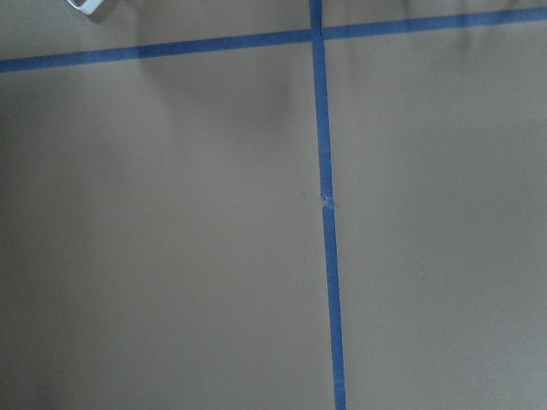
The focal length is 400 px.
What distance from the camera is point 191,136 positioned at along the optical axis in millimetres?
331

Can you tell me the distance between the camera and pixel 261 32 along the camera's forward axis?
31.6 cm

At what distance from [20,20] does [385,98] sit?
11.99 inches

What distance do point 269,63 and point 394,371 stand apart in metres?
0.287

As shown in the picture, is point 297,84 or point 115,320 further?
point 115,320

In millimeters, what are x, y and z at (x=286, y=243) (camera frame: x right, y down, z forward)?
(11, 31, 341)

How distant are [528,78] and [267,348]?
1.022 feet

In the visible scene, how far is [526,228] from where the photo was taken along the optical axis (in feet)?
1.083

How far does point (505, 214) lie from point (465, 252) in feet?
0.146

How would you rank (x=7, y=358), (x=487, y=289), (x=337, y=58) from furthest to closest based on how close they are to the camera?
(x=7, y=358) → (x=487, y=289) → (x=337, y=58)

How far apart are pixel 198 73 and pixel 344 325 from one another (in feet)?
0.813

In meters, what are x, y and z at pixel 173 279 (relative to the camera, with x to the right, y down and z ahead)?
(-0.088, 0.064, 0.351)

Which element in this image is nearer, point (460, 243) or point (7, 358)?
point (460, 243)

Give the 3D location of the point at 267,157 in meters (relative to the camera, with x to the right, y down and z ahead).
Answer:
(-0.006, -0.041, 0.331)

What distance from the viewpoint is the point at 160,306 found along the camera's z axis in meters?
0.355

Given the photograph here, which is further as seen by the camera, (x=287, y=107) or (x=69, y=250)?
(x=69, y=250)

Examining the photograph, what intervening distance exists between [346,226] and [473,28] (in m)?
0.184

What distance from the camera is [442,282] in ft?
1.117

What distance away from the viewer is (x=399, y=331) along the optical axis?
349 millimetres

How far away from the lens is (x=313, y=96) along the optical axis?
1.055 ft

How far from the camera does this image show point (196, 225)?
34.2 cm

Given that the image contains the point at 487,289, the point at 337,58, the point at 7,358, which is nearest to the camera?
the point at 337,58

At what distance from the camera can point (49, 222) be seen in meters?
0.348
